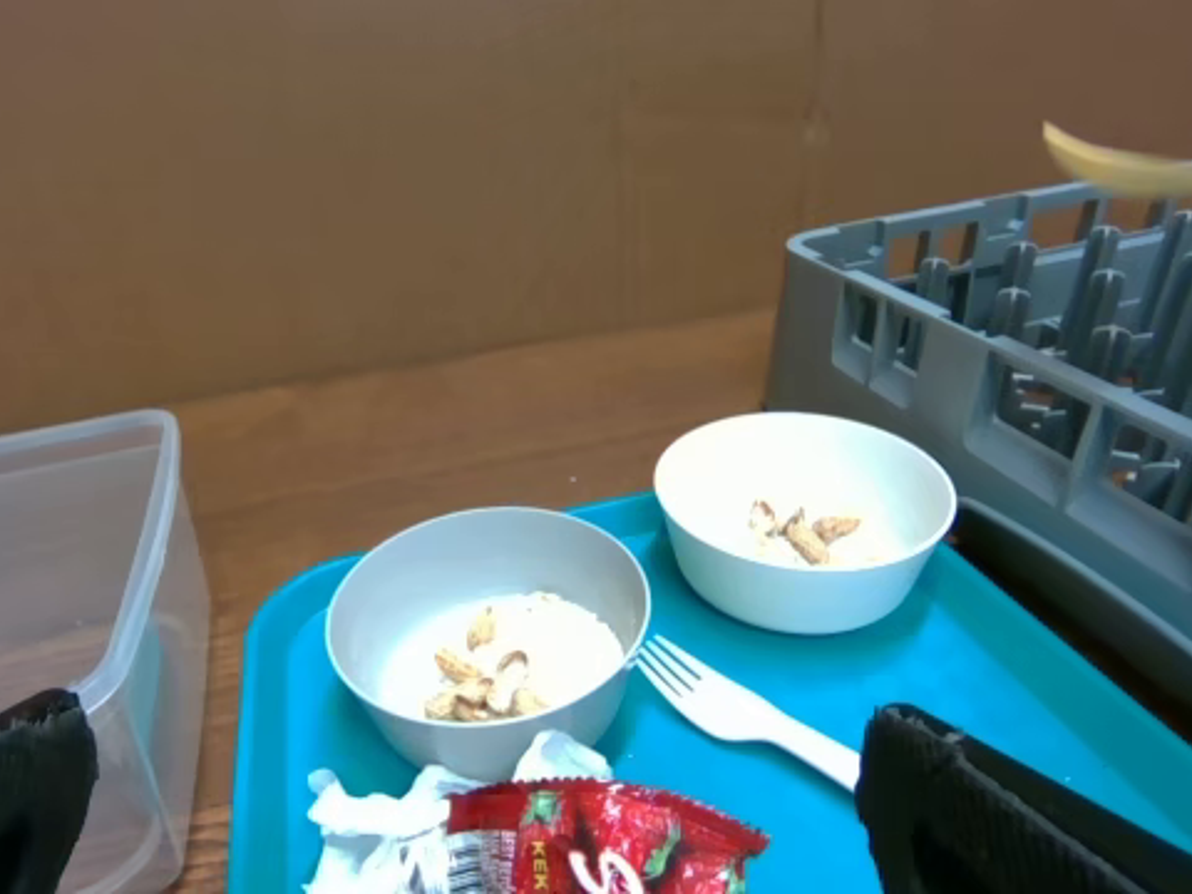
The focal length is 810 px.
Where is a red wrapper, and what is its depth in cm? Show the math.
Position in the image: (522, 823)
Edge pixels: (450, 836), (763, 836)
Span in the image = 763 - 450 = 313 px
True span ≈ 7.8 cm
Depth = focal length × true span / span in the image = 810 × 7.8 / 313 = 20.2 cm
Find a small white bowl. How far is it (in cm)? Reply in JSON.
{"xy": [828, 463], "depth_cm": 38.9}
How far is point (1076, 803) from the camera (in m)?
0.07
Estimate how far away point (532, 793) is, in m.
0.20
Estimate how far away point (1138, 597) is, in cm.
27.9
